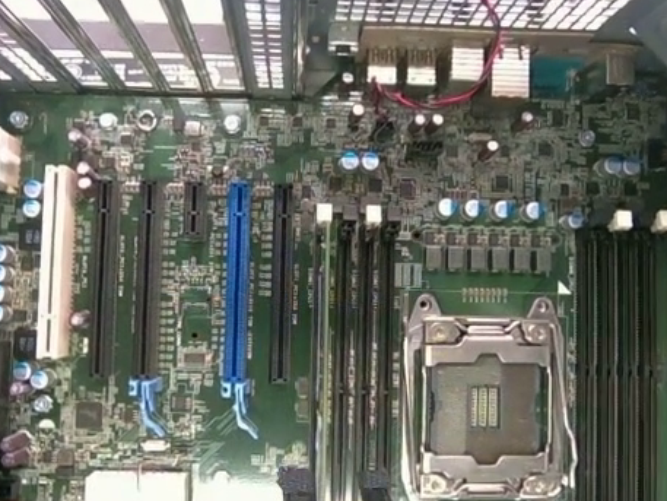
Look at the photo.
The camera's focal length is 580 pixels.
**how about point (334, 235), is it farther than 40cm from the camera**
No

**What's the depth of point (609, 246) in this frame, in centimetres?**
27.9cm from the camera.

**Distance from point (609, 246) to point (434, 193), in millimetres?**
About 87mm.

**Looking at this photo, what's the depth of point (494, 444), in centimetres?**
It's about 26.8cm away.

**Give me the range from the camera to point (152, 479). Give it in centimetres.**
Close to 25.1cm.

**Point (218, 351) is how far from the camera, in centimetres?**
Looks like 26.6cm.

